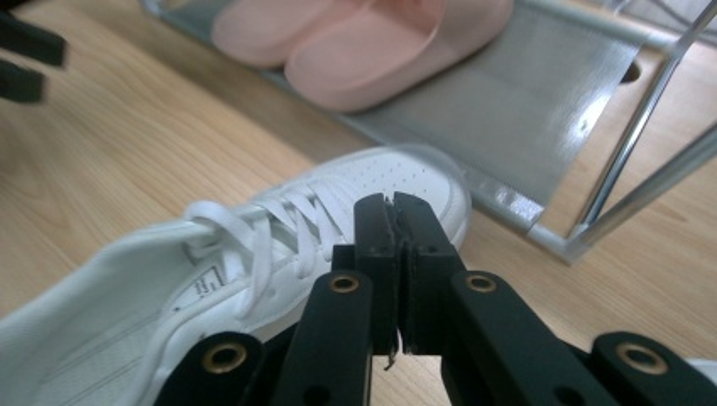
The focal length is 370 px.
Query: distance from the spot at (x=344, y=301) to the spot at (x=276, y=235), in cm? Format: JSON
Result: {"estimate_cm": 11.3}
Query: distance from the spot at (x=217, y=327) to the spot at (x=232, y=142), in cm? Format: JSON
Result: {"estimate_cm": 20.2}
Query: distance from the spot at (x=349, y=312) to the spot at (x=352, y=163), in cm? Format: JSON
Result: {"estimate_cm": 16.5}
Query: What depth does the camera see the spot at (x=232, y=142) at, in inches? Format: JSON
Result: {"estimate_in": 12.1}
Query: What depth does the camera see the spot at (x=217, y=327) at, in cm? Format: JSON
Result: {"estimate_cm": 13.7}
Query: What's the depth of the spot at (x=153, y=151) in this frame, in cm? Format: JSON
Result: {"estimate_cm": 30.4}
